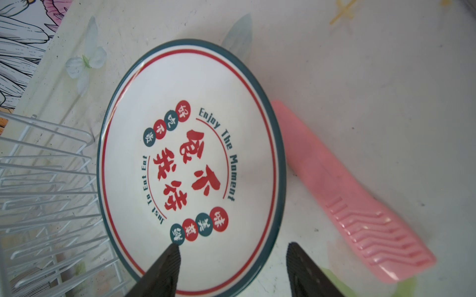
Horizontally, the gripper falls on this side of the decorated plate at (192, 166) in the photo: right
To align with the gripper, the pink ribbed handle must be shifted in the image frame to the left.
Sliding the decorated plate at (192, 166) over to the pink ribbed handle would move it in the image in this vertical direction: down.
